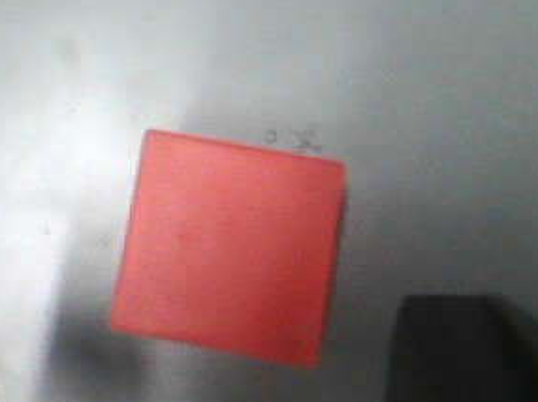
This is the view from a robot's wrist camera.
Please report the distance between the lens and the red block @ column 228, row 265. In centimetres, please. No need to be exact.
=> 15 cm
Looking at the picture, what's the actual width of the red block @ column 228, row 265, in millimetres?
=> 34 mm
